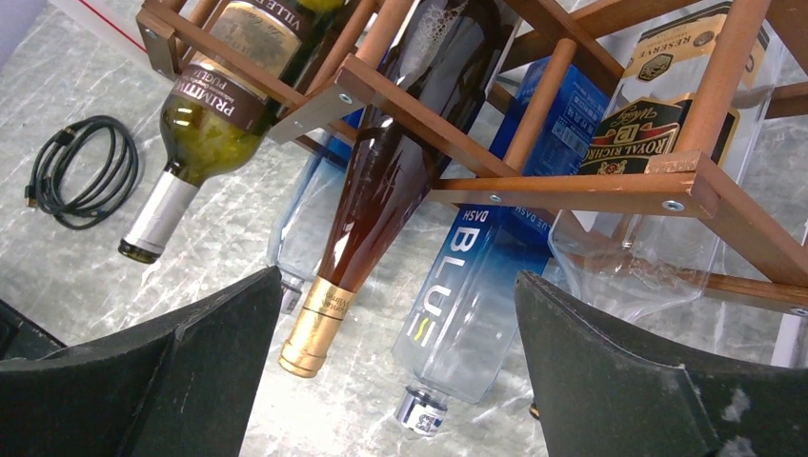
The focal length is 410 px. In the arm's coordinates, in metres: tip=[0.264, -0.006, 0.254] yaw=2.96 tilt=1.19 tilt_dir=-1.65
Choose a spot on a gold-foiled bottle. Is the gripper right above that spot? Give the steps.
Gold-foiled bottle: at (450, 49)
Going straight down, the gripper lands at: (457, 316)
Offset right in the image: about 0.011 m
Offset up in the image: about 0.160 m
Image right, in the arm's axes = (cos(yaw), sin(yaw)) = (cos(2.96), sin(2.96)) = (-0.984, 0.181)
Image up, in the arm's axes = (-sin(yaw), cos(yaw)) = (-0.181, -0.984)
Move = offset right * image right + offset up * image up = 0.011 * (-0.984, 0.181) + 0.160 * (-0.181, -0.984) = (-0.040, -0.155) m
Target = tip + move = (0.264, -0.006) + (-0.040, -0.155) = (0.224, -0.161) m
Distance to move = sqrt((-0.040)^2 + (-0.155)^2) = 0.160 m
Lined up (within 0.02 m)? 0.160 >= 0.02, so no
